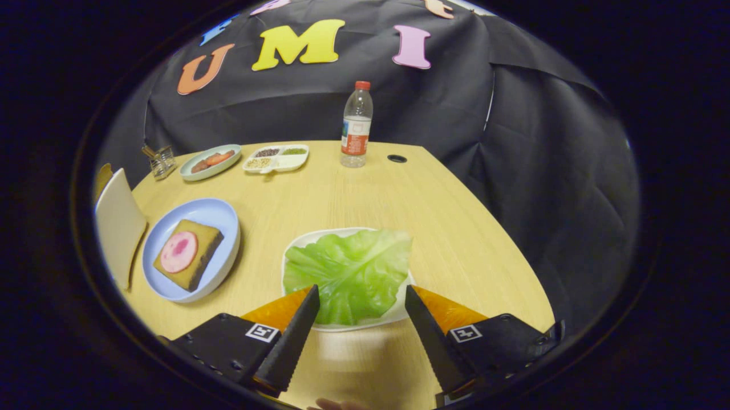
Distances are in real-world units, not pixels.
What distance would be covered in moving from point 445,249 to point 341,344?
0.649ft

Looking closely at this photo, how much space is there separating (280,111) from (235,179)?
405 mm

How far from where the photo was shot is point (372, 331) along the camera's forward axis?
5.40 inches

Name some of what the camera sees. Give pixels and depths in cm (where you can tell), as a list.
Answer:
- small glass holder (159, 159)
- toaster (117, 225)
- plastic water bottle (356, 126)
- large green leaf (349, 273): 16.4 cm
- green plate (209, 162)
- wooden table (365, 193): 33.8 cm

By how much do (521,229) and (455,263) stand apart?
0.616 m

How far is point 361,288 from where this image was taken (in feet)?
0.510

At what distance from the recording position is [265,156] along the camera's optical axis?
0.406 meters

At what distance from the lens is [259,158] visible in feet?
1.309

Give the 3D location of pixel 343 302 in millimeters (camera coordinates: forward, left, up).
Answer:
(144, 25, -96)

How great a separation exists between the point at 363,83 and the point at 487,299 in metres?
0.471

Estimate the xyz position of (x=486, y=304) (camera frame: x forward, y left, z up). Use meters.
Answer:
(0.160, -0.144, -0.135)

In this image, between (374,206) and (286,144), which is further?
(286,144)

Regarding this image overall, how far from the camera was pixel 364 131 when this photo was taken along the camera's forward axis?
365mm

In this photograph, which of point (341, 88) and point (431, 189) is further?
point (341, 88)

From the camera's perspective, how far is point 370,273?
6.54 inches

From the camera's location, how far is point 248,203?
28.3 cm

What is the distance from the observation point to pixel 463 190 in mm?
388

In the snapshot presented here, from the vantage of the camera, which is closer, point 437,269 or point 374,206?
point 437,269
